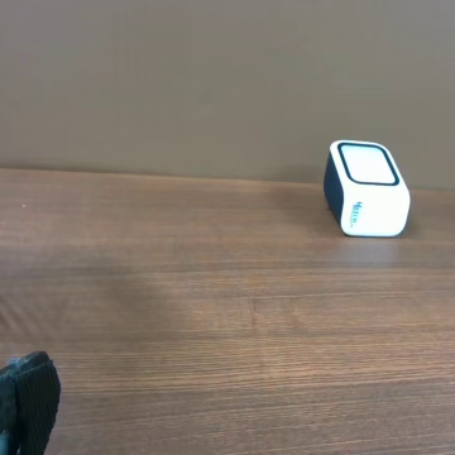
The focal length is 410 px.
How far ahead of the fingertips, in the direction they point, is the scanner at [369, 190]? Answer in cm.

About 40 cm

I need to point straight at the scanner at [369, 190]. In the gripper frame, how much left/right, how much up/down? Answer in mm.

Right: 122 mm, then down: 106 mm

